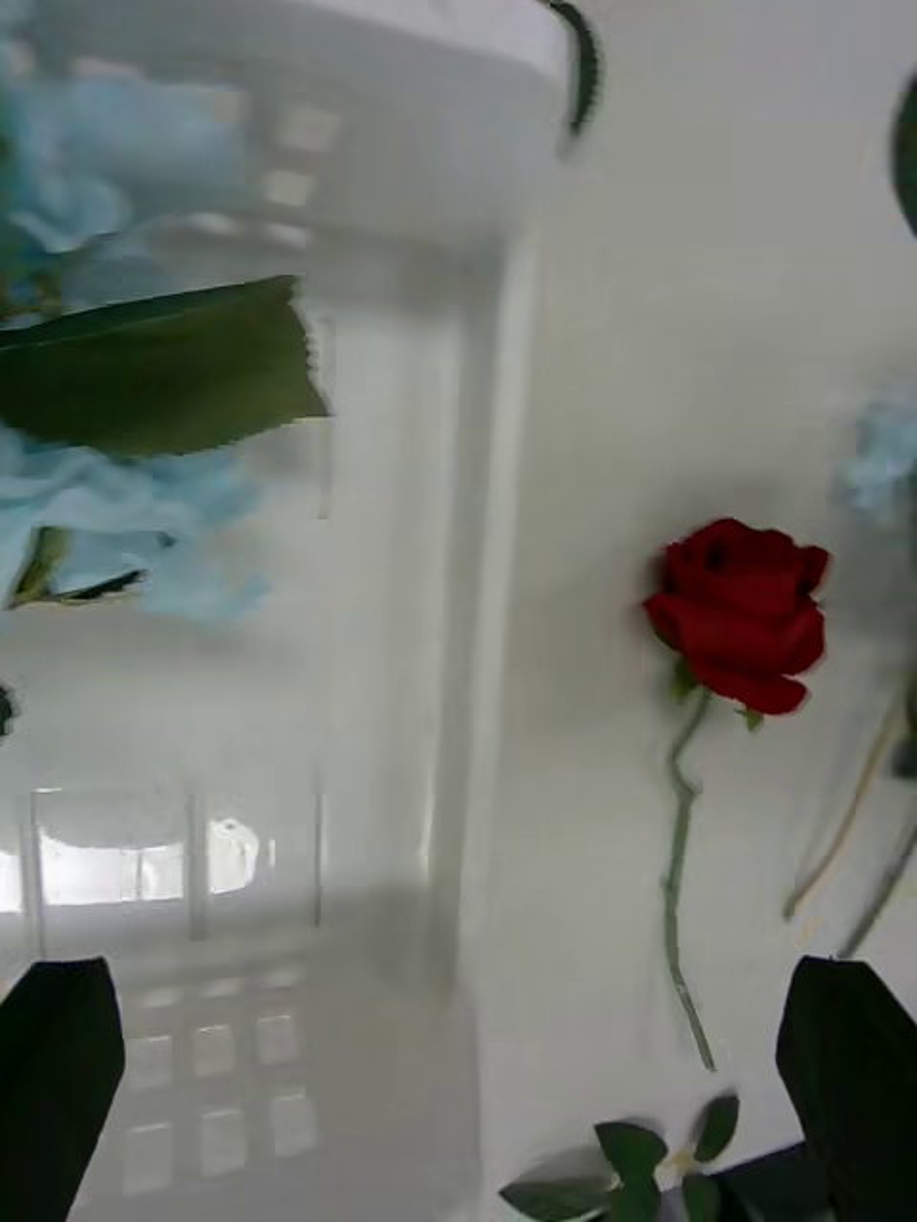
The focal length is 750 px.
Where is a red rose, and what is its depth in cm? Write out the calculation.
Position in the image: (740, 613)
Edge pixels: (709, 688), (773, 531)
Span in the image = √((773 - 709)² + (688 - 531)²) = 170 px
True span ≈ 7.9 cm
Distance from the camera = focal length · true span / span in the image = 750 · 7.9 / 170 = 34.9 cm
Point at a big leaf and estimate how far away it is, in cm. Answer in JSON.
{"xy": [558, 1198], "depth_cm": 43.3}
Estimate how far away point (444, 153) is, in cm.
28.7
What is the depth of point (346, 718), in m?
0.315
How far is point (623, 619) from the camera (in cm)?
36.2
